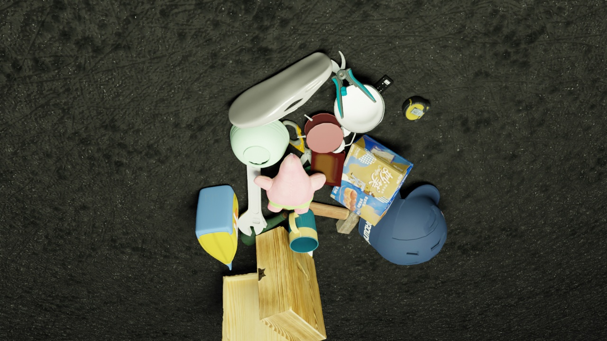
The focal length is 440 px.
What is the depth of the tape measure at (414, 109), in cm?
108.8
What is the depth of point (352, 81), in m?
0.968
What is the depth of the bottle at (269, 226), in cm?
132.9
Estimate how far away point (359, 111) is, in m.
0.990
